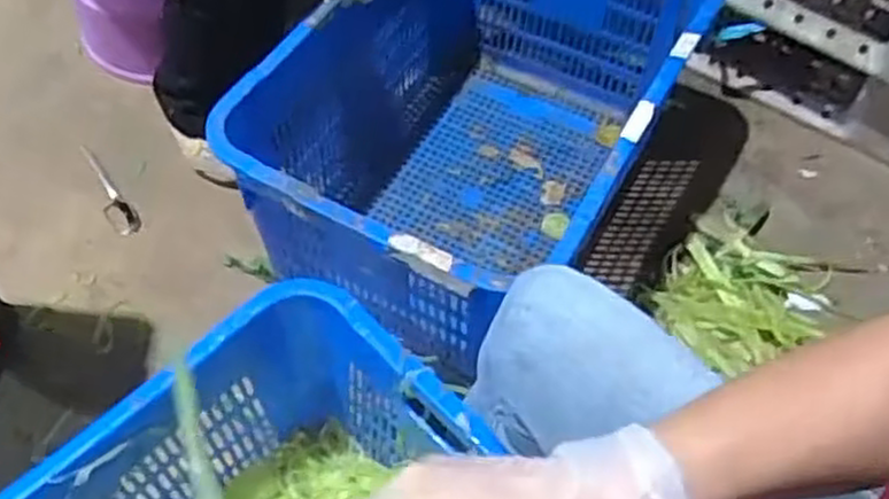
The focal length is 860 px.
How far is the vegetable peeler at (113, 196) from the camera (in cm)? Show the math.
Opposite edges: (81, 149), (141, 230)
Real size ≈ 14.5 cm
Size in pixels = sqrt((141 - 81)^2 + (230 - 149)^2) = 101 px
Distance = focal length * real size / size in pixels = 860 * 14.5 / 101 = 123.5 cm
